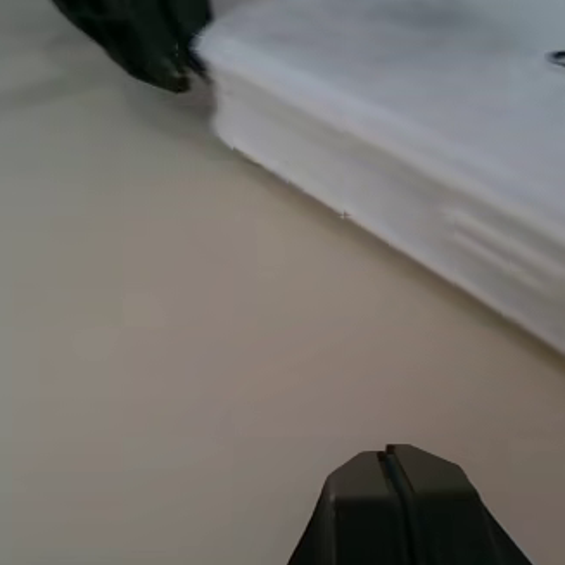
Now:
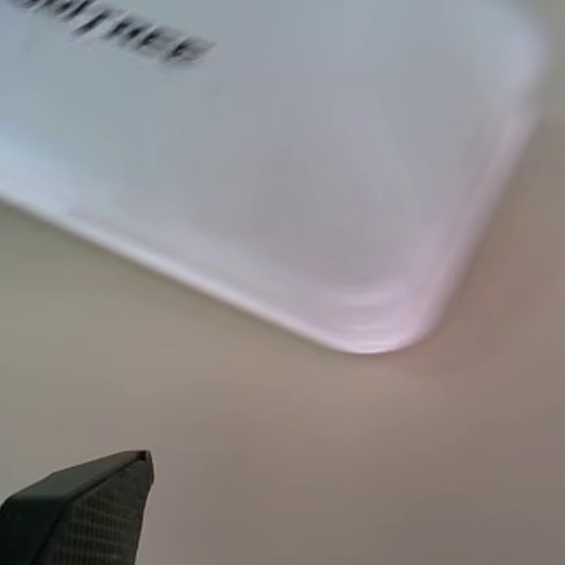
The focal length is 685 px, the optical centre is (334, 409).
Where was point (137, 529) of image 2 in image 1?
on the gripper
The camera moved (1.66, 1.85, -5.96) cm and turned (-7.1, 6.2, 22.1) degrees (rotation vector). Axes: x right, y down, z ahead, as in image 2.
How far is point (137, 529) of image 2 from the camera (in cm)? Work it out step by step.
Same point in image 1: it moves with the camera, so can't triangulate
Estimated depth ~ 9.8 cm
